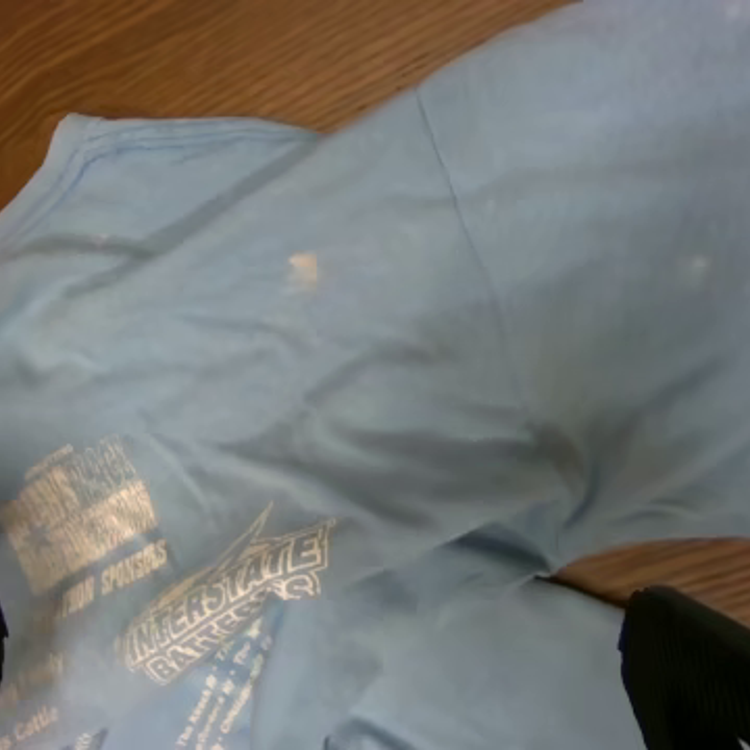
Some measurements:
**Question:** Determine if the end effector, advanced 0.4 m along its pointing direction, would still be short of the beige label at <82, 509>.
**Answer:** Nope.

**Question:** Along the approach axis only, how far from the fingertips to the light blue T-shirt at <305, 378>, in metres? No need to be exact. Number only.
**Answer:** 0.19

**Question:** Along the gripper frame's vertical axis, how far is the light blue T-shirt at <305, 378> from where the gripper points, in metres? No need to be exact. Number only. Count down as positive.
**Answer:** 0.05

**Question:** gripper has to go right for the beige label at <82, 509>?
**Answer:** Nope.

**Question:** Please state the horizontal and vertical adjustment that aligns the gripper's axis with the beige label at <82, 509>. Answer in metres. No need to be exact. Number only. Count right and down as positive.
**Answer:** [-0.12, 0.13]

